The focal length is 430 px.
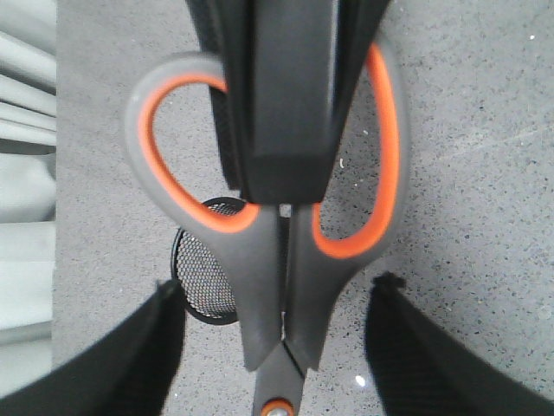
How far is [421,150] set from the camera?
339mm

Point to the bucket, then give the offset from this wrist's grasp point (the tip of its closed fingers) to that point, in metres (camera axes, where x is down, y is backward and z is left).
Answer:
[203, 277], offset (0.035, -0.219, 0.058)

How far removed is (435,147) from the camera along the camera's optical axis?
1.094ft

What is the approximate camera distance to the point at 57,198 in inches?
22.47

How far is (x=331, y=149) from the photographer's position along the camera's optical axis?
0.364ft

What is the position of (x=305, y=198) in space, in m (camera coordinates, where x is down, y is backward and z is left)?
(0.002, -0.117, -0.008)

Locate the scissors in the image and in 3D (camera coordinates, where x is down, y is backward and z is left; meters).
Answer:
[277,261], at (0.020, -0.124, 0.000)

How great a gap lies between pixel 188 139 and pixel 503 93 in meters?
0.307

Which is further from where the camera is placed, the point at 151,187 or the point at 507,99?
the point at 507,99

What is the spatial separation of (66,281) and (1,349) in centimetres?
9.7

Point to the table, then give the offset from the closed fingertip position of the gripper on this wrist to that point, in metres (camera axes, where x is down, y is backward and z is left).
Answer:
[485,173], offset (-0.045, -0.195, -0.151)

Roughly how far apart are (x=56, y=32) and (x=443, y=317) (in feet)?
2.167

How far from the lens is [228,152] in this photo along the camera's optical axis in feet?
0.475

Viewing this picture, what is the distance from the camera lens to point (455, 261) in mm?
310

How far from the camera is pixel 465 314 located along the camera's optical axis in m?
0.301

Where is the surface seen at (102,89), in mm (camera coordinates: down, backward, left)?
(-133, -566, 231)

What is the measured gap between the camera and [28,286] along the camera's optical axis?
1.695 feet

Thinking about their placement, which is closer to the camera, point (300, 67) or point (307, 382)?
point (300, 67)

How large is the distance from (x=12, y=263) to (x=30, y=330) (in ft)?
0.292

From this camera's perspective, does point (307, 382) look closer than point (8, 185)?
Yes
